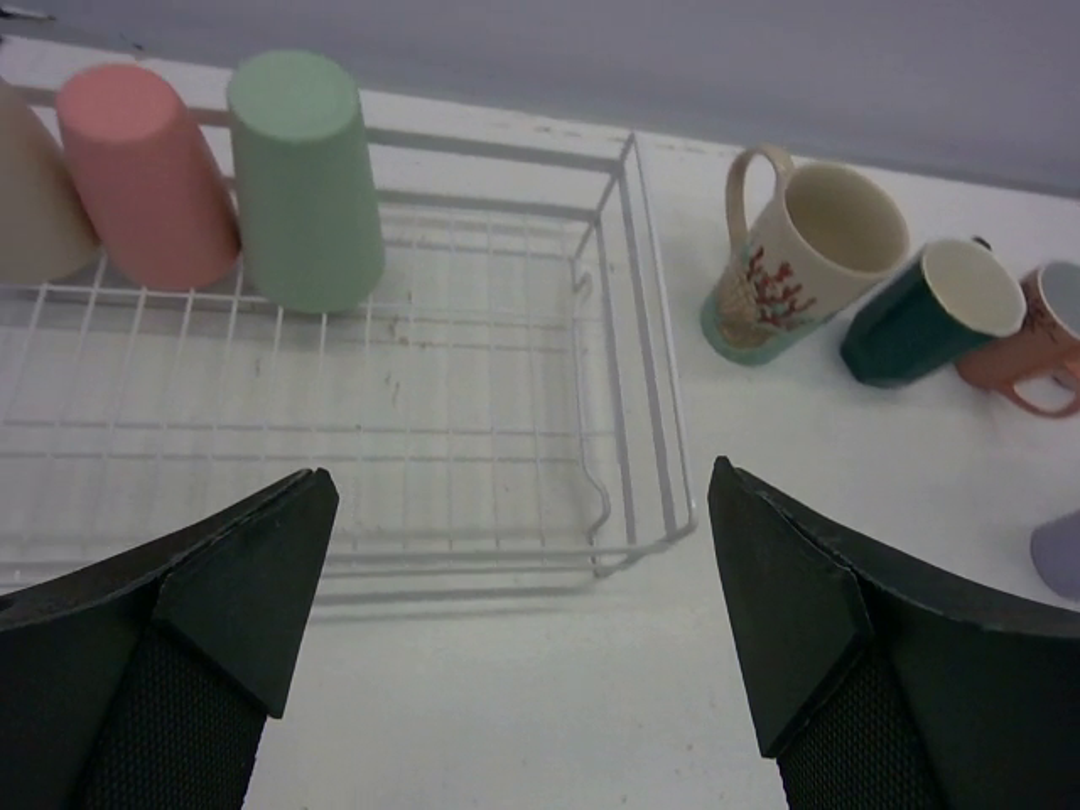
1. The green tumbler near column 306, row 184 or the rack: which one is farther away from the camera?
the rack
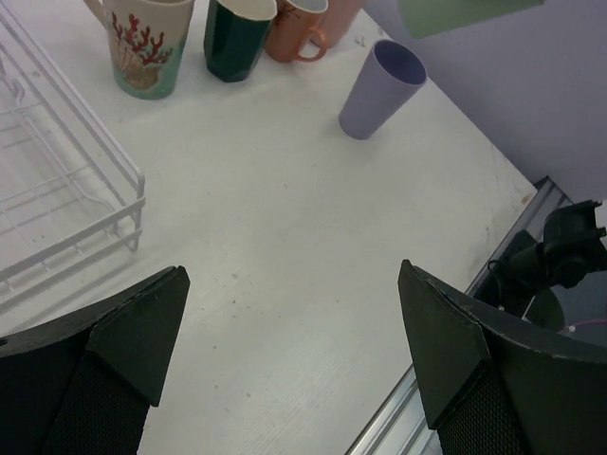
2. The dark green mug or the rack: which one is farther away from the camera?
the dark green mug
